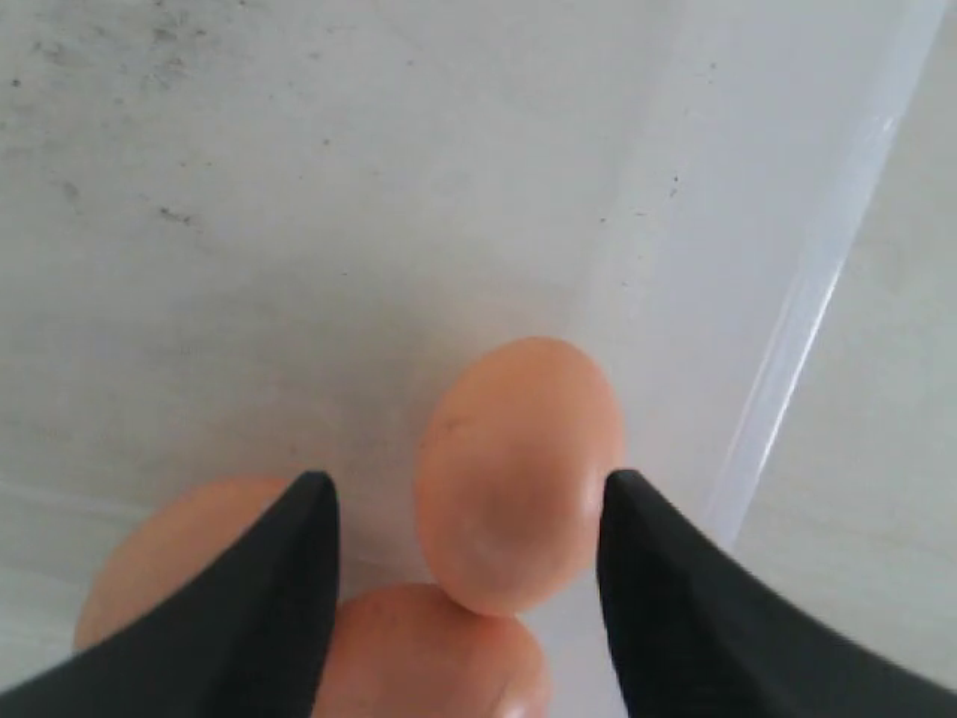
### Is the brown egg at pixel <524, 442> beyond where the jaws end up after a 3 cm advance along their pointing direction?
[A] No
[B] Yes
[A]

